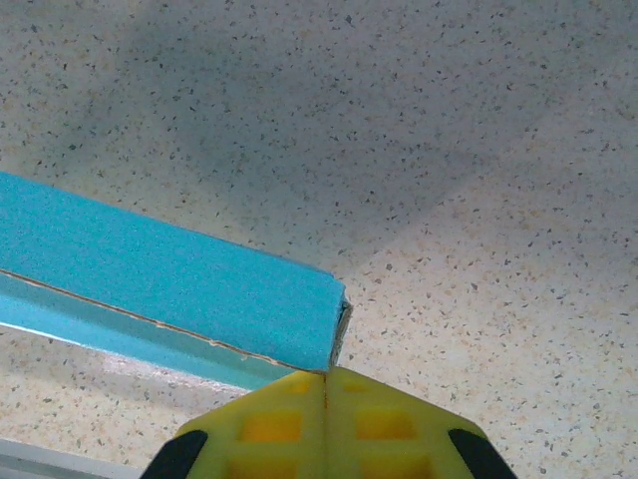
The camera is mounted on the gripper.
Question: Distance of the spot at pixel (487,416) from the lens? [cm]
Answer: The camera is 22.7 centimetres from the spot at pixel (487,416).

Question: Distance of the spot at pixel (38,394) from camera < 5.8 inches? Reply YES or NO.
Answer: NO

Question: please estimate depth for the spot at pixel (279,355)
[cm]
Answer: Roughly 9.2 centimetres from the viewpoint.

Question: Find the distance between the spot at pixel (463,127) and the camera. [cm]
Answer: About 22.2 centimetres from the camera.

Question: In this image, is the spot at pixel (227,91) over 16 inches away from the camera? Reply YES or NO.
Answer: NO

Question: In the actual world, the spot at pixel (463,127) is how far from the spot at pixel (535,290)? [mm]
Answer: Straight line: 103 millimetres.

